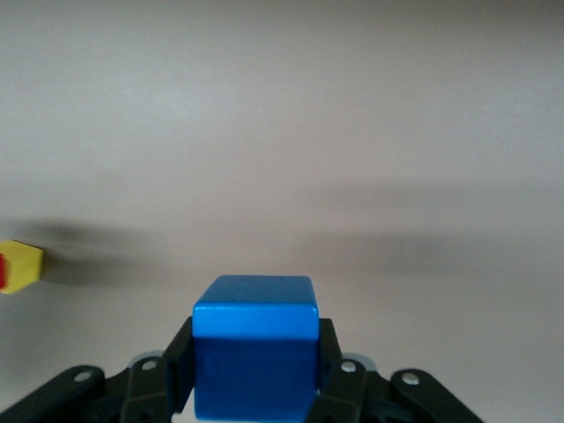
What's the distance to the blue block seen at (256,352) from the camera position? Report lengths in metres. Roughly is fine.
0.14 m
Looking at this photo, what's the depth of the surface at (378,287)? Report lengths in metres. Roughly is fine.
0.47 m
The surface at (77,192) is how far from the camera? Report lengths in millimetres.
458 mm
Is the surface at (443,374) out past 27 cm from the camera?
yes
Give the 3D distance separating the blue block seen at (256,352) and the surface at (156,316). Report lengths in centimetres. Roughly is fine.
41 cm
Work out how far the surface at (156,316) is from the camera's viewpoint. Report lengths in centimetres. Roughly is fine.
49 cm
